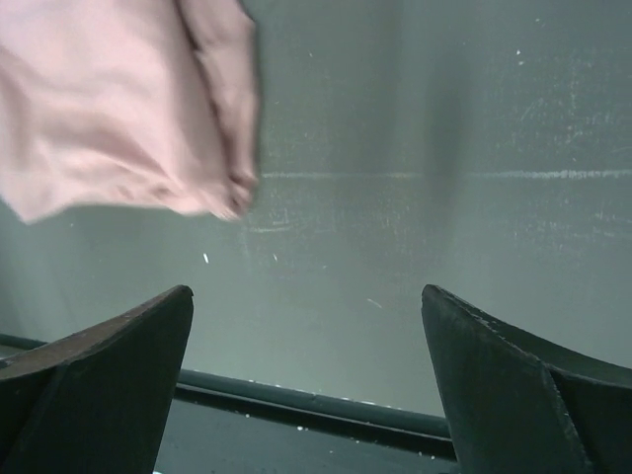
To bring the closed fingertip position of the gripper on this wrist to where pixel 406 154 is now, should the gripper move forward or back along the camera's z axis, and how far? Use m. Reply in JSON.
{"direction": "forward", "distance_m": 0.077}

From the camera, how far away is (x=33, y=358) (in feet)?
0.256

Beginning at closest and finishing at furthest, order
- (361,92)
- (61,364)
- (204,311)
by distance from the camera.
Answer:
1. (61,364)
2. (361,92)
3. (204,311)

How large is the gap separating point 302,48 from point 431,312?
170mm

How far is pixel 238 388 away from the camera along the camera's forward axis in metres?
0.352

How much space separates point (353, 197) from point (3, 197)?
0.342m

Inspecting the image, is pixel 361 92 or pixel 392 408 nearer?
pixel 361 92

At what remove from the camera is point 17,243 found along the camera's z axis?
38.5cm

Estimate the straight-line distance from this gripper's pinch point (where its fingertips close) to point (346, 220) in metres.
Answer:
0.113

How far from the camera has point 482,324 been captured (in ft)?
0.335

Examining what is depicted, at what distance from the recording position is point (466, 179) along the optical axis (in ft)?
0.720

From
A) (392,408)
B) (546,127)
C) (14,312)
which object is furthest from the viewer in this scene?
(14,312)

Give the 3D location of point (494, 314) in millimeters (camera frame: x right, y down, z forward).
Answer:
(112, 47, 242)

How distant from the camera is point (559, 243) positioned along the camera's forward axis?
0.214 metres

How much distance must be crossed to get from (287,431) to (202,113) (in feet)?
0.903

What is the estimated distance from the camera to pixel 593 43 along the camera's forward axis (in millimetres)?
179

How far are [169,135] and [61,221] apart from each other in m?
0.192

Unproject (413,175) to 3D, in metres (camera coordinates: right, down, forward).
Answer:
(0.058, -0.038, 0.229)

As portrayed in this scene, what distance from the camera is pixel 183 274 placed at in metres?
0.322

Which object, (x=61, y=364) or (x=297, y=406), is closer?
(x=61, y=364)

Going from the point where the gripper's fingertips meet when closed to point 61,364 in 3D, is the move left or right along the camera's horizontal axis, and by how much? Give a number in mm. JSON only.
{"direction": "left", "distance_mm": 45}

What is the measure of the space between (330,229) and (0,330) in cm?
44.8

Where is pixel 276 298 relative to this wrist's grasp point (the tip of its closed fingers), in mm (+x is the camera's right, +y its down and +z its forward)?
(-27, 25, 148)

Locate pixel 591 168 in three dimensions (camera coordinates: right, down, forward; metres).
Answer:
(0.142, -0.037, 0.197)

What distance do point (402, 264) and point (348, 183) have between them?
0.207 ft

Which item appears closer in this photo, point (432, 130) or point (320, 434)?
point (432, 130)

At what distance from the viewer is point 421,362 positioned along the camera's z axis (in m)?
0.273
